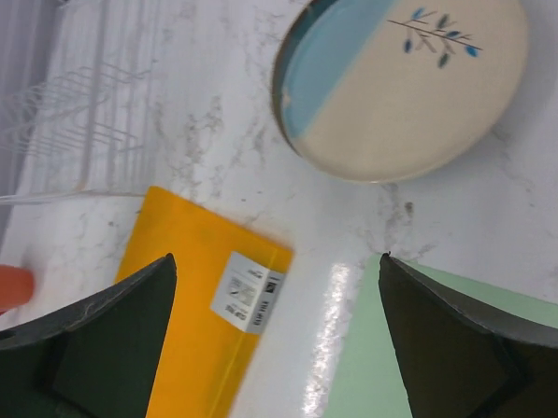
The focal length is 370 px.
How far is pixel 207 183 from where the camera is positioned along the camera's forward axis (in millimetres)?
458

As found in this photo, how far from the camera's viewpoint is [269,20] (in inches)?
17.74

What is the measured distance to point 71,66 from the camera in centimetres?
65.8

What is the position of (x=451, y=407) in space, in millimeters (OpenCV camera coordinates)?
(42, 48, 86)

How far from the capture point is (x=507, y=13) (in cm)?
27.3

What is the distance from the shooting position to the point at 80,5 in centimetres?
67.5

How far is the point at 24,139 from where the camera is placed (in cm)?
72.2

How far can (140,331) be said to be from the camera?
11.2 centimetres

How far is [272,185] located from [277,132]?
0.062m

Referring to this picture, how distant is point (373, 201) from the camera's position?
1.157 ft

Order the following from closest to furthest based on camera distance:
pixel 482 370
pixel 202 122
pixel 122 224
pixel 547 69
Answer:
pixel 482 370
pixel 547 69
pixel 202 122
pixel 122 224

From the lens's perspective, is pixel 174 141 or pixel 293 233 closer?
pixel 293 233

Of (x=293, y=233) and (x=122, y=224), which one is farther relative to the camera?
(x=122, y=224)

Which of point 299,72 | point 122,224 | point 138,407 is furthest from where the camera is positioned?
point 122,224

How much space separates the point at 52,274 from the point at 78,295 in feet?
0.253

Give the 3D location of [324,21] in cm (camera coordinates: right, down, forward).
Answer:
(4.7, -19.0, 37.1)

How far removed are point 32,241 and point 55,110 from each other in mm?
238

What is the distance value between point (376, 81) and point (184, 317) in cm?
33.6

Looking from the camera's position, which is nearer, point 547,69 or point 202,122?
point 547,69

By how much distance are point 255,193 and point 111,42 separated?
0.409 meters

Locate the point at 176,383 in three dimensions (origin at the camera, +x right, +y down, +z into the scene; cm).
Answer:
(-12.2, 20.8, 43.0)

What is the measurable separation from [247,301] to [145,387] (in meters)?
0.267

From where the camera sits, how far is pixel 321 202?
0.379m
